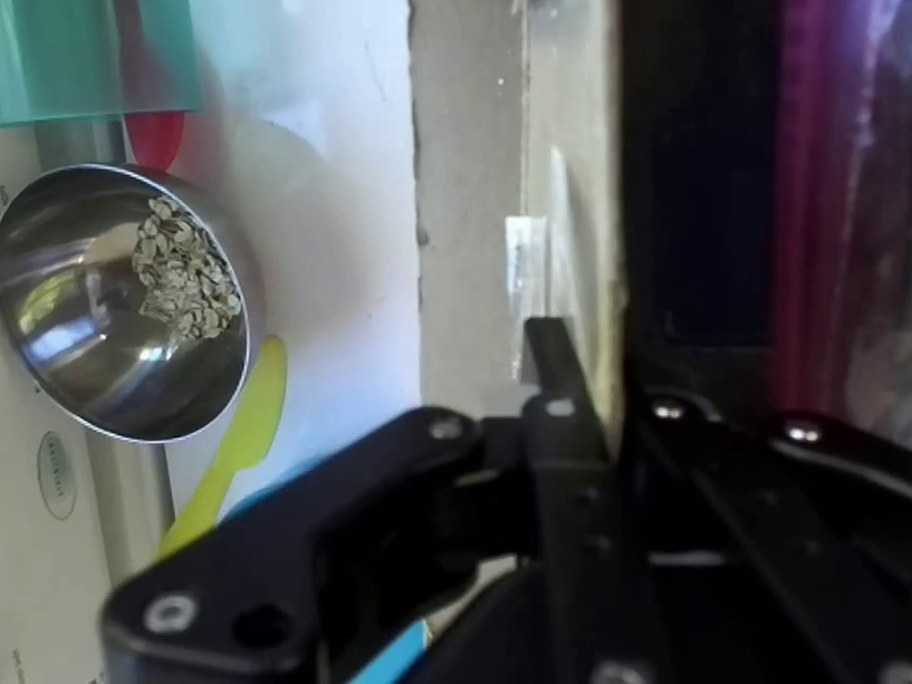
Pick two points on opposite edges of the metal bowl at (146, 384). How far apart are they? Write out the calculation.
Actual size ≈ 11.8 cm
Edges: (22, 190), (232, 399)
Size in the image = √((232 - 22)² + (399 - 190)²) = 296 px
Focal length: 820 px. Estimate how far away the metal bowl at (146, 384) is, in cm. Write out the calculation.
Distance from the camera = focal length · actual size / size in the image = 820 · 11.8 / 296 = 32.7 cm
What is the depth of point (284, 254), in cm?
37.2
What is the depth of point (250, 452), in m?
0.41
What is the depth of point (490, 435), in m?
0.13
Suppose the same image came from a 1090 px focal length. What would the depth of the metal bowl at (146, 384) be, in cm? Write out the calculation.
Distance from the camera = focal length · actual size / size in the image = 1090 · 11.8 / 296 = 43.5 cm
